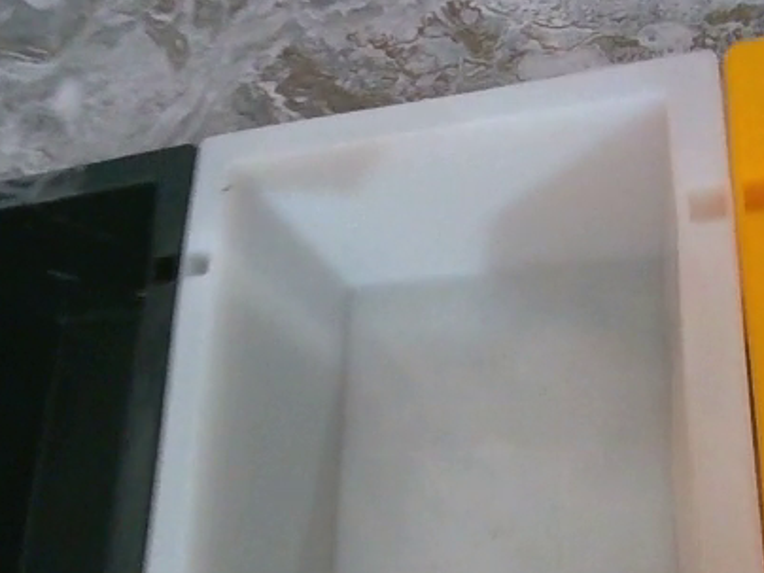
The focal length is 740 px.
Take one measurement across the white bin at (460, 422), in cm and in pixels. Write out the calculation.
True span ≈ 12.0 cm
Edges: (172, 354), (743, 371)
Apparent span = √((743 - 172)² + (371 - 354)²) = 571 px
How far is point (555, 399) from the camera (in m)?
0.217
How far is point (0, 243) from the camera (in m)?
0.224
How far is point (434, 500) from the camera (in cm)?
22.0
